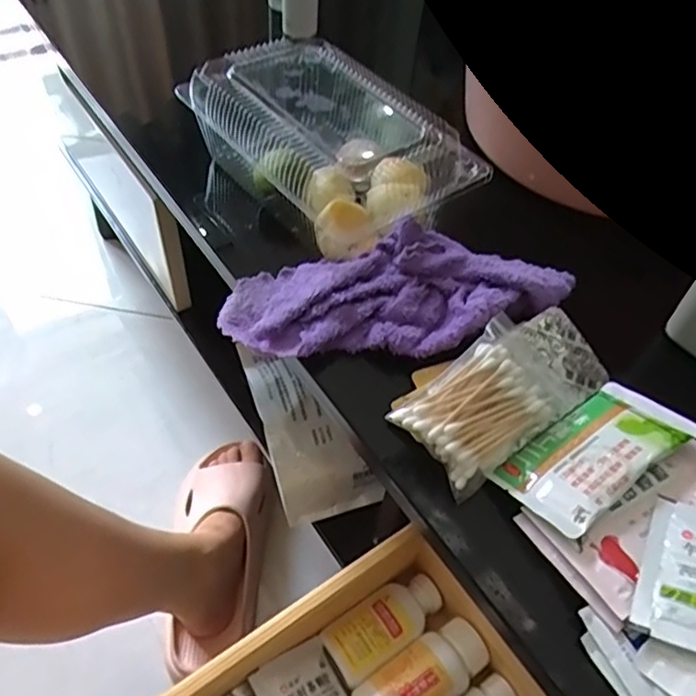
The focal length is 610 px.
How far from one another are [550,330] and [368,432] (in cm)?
13.0

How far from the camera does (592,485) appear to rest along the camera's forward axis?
0.314 metres

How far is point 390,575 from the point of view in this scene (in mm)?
455

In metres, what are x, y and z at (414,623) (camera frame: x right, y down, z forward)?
(0.048, 0.198, 0.436)

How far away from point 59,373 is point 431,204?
635 millimetres

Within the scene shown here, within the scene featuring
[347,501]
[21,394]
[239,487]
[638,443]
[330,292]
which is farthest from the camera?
[21,394]

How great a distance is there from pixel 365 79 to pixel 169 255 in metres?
0.286

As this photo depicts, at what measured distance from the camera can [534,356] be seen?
0.368 metres

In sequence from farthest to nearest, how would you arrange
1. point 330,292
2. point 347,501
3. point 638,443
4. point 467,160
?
point 347,501
point 467,160
point 330,292
point 638,443

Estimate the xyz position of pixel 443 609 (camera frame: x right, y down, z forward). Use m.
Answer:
(0.071, 0.195, 0.453)

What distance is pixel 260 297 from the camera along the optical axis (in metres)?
0.409

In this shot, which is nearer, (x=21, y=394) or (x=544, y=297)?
(x=544, y=297)

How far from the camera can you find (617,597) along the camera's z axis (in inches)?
11.16

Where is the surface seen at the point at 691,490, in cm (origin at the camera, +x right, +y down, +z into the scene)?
(18.4, 7.6, 32.4)

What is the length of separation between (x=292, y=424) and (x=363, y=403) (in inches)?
6.64

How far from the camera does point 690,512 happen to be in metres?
0.314

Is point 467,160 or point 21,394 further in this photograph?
point 21,394

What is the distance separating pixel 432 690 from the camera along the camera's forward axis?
1.308 feet

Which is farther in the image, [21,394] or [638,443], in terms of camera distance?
[21,394]

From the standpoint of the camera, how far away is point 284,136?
43.7 centimetres

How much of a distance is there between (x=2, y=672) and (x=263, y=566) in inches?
10.38

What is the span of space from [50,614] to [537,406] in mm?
352

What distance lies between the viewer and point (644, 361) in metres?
0.436
